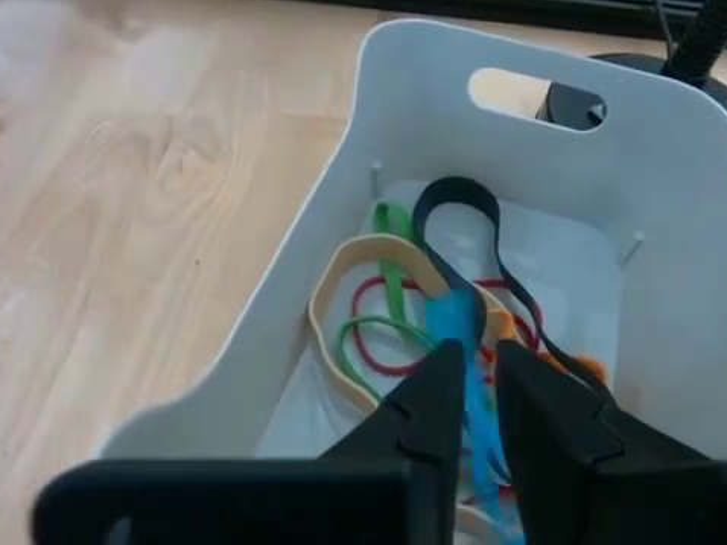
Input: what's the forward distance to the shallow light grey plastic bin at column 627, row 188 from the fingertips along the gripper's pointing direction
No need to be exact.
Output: ~5 in
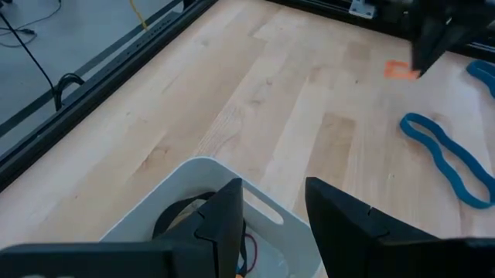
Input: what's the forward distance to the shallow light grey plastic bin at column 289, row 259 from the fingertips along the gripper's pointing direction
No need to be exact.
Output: ~4 in
